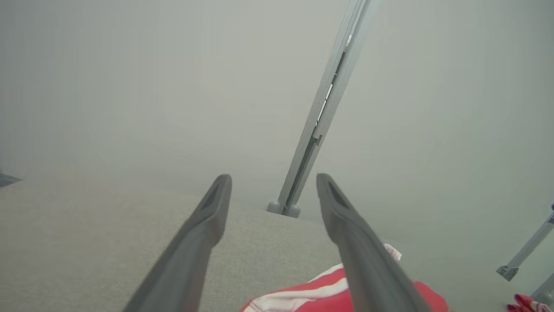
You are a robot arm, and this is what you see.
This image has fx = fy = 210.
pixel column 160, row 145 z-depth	64.2 cm
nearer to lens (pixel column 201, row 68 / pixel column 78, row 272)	pixel column 78, row 272
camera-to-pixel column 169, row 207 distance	35.2 cm
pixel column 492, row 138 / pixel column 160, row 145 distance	108.6 cm
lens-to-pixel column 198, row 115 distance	61.6 cm
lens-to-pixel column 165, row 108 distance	60.5 cm
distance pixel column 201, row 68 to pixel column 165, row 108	15.4 cm
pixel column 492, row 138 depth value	69.1 cm
